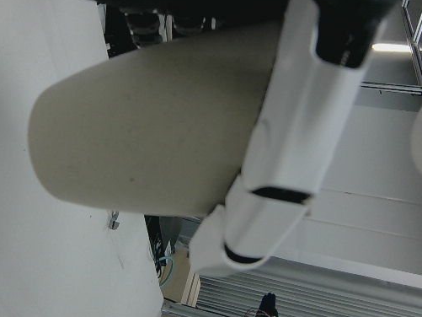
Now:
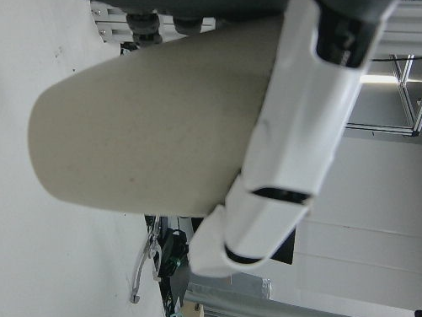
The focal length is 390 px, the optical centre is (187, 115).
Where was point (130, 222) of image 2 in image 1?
hidden
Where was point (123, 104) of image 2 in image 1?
moved
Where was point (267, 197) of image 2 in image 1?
on the gripper
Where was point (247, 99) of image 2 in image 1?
moved
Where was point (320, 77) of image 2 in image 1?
moved
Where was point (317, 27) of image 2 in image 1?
on the gripper
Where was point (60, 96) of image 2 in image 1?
moved
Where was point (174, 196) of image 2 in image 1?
moved
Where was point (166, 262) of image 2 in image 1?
hidden
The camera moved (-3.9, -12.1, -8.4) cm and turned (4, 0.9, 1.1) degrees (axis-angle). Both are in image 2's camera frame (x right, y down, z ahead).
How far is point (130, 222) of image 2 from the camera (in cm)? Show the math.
Match in image 1: hidden, so can't triangulate
Depth: about 80.0 cm
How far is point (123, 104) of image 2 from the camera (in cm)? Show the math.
Match in image 1: it moved, so can't triangulate
Depth: about 12.3 cm
